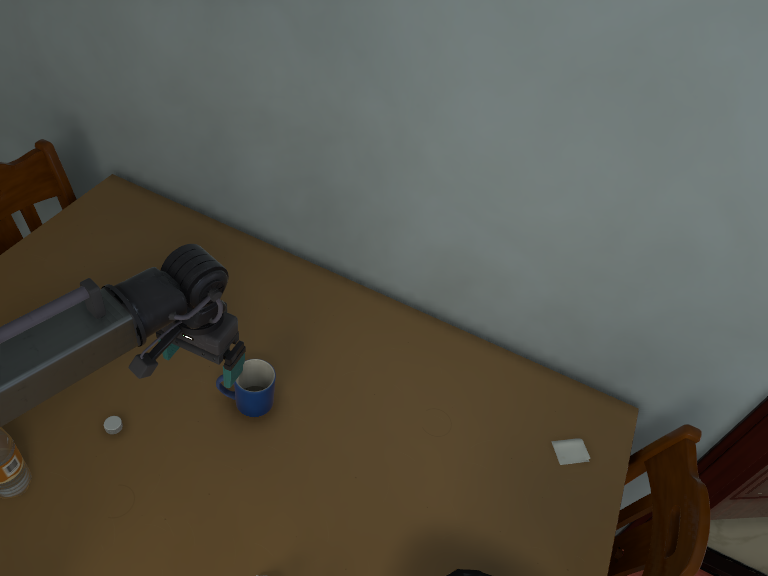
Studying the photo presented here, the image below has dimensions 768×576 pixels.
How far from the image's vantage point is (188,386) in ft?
4.239

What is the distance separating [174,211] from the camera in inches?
64.23

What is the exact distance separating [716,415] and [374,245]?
32.79 inches

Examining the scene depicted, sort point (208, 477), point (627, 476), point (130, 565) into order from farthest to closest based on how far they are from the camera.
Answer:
1. point (627, 476)
2. point (208, 477)
3. point (130, 565)

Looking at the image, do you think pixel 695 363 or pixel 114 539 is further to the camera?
pixel 695 363

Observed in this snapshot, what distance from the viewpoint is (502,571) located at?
113.5cm

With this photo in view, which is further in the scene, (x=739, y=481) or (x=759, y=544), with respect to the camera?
(x=759, y=544)

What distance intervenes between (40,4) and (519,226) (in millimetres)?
1174

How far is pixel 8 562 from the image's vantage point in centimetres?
102.4

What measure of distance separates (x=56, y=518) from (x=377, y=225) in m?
0.836

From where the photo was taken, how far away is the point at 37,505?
1.090 m

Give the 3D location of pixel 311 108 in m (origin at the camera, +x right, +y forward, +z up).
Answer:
(-0.148, 1.286, 0.366)

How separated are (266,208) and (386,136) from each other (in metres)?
0.420

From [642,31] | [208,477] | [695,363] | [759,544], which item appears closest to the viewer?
[642,31]

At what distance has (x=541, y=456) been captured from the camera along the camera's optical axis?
4.288 feet

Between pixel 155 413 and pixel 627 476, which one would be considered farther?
pixel 627 476

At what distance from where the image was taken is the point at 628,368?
1.375 metres

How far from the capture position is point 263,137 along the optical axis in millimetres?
1392

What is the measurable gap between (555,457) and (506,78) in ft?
2.501

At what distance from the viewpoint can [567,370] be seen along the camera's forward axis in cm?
145.7

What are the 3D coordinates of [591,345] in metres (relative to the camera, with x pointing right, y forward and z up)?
(0.454, 1.378, -0.126)

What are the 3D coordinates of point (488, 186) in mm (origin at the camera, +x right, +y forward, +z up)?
(204, 1227, 198)

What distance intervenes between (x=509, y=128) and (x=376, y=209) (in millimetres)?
370
